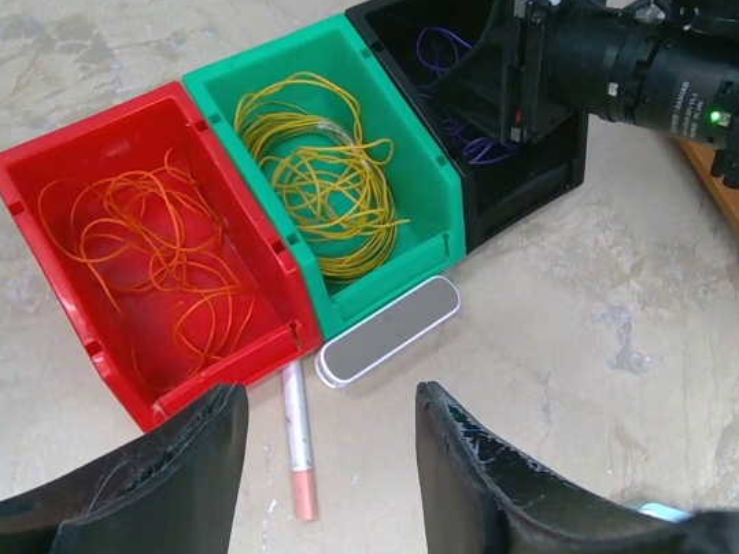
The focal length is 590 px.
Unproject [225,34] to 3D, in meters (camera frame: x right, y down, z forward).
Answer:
(-0.114, -0.190, 0.468)

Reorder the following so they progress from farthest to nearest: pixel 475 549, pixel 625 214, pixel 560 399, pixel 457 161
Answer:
pixel 625 214, pixel 560 399, pixel 457 161, pixel 475 549

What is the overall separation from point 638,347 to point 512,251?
125mm

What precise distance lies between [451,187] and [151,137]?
0.192 meters

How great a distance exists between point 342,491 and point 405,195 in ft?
0.687

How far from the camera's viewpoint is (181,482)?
8.9 centimetres

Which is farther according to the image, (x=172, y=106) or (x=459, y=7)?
(x=459, y=7)

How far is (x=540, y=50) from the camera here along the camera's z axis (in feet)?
1.064

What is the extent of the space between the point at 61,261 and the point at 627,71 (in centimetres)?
31.2

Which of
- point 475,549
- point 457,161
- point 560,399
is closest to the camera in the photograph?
point 475,549

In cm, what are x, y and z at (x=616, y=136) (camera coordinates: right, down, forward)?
(21.7, -12.3, 52.4)

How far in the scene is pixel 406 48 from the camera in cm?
47.4

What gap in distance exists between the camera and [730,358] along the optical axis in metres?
0.482

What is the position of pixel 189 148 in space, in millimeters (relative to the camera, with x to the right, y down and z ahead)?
(-115, -82, 379)

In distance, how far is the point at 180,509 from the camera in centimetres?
8.9

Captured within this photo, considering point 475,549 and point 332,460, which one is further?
point 332,460

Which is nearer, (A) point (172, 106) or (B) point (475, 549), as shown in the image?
(B) point (475, 549)

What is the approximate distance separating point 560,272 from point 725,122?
207 millimetres

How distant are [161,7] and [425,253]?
0.940ft

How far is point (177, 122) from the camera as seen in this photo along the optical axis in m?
0.370

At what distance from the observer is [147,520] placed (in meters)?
0.075

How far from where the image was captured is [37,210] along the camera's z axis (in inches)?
12.98

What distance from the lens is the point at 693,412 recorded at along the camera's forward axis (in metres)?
0.459
